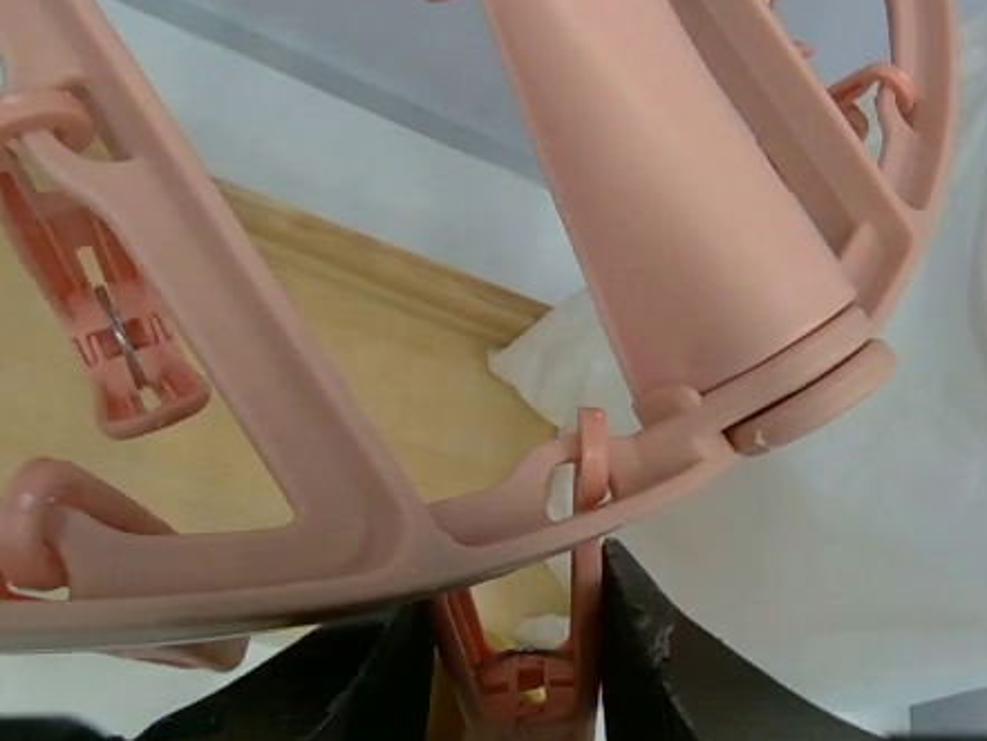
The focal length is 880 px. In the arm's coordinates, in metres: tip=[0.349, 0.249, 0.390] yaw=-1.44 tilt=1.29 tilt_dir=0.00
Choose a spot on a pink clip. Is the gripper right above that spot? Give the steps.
Pink clip: pixel (504, 706)
Where the gripper would land: (515, 551)
Error right in the image ≈ -0.006 m
Error up in the image ≈ -0.026 m
Image right, in the arm's axes = (cos(yaw), sin(yaw)) = (cos(-1.44), sin(-1.44)) = (0.130, -0.991)
Image up, in the arm's axes = (-sin(yaw), cos(yaw)) = (0.991, 0.130)
Move = error right · image right + error up · image up = -0.006 · (0.130, -0.991) + (-0.026) · (0.991, 0.130) = (-0.027, 0.003) m
New position = tip + move = (0.349, 0.249) + (-0.027, 0.003) = (0.322, 0.252) m
Distance to move = √((-0.027)² + 0.003²) = 0.027 m
Lined up (within 0.02 m)? 0.027 ≥ 0.02, so no
